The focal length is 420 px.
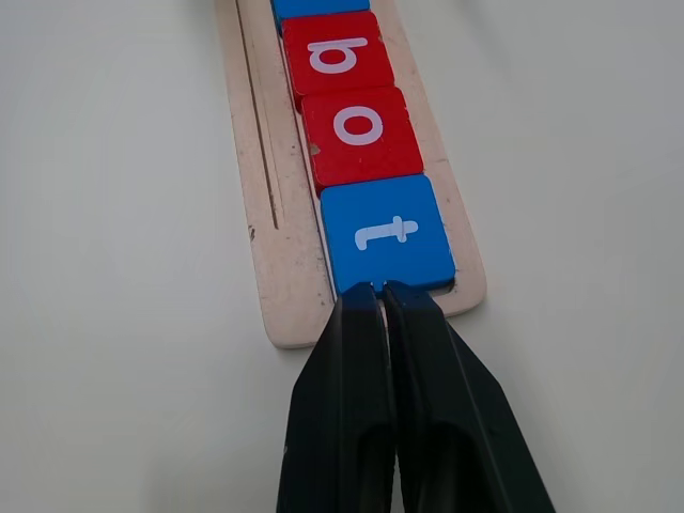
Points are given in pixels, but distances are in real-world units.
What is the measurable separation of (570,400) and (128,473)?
10.6cm

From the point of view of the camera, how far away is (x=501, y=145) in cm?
12.7

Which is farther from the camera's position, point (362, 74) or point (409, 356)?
point (362, 74)

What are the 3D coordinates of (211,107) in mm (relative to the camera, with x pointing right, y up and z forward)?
(-37, 45, 126)

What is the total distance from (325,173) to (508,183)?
2.16 inches

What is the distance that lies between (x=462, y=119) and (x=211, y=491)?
0.398 feet

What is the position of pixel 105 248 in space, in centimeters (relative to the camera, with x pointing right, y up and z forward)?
(-6.1, 0.2, 11.0)

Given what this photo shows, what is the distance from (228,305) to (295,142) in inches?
1.89

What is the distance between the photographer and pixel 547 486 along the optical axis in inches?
3.81

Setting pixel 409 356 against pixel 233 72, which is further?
pixel 233 72

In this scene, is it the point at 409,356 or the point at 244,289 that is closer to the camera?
the point at 409,356

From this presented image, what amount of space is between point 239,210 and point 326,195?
2.5cm

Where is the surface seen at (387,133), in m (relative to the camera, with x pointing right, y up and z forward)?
(0.014, 0.033, 0.115)

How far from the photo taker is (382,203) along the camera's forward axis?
107mm

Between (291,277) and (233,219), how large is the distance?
0.024m

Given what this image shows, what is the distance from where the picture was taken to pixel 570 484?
0.097 meters

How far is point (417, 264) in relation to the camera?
0.335ft

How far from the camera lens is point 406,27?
13.9cm

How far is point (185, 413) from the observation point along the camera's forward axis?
98 mm

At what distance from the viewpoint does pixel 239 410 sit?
3.88 inches

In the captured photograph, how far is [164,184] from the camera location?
0.117m
